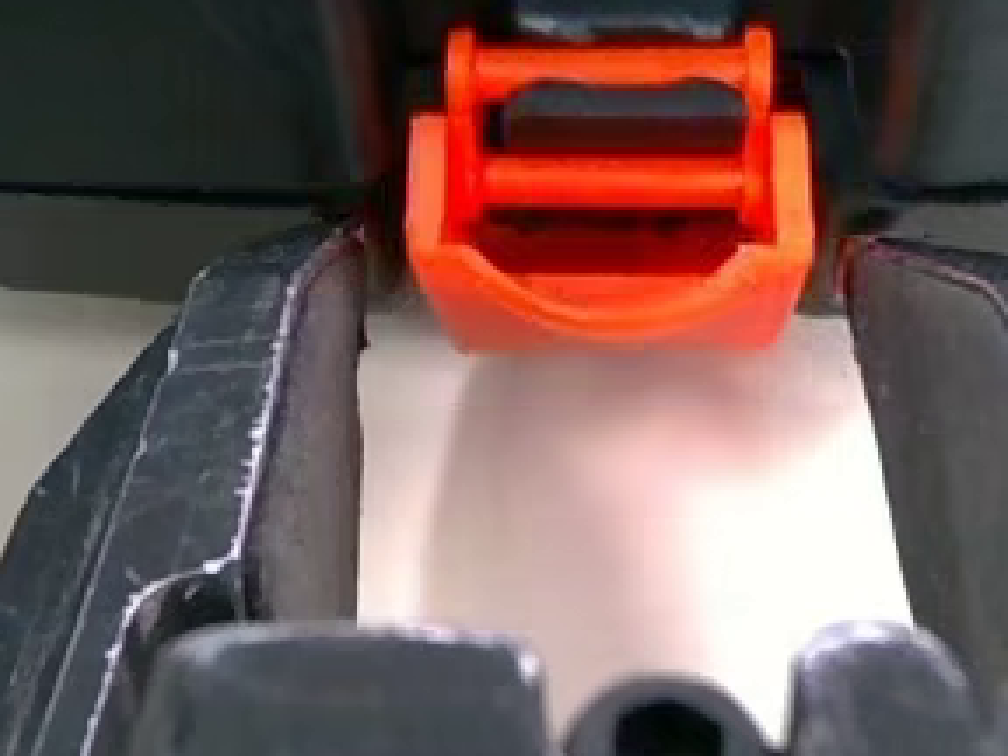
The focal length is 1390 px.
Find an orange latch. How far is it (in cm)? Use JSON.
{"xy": [628, 239], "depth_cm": 10.1}
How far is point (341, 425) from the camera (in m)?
0.099
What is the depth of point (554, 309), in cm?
9.5
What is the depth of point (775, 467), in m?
0.114
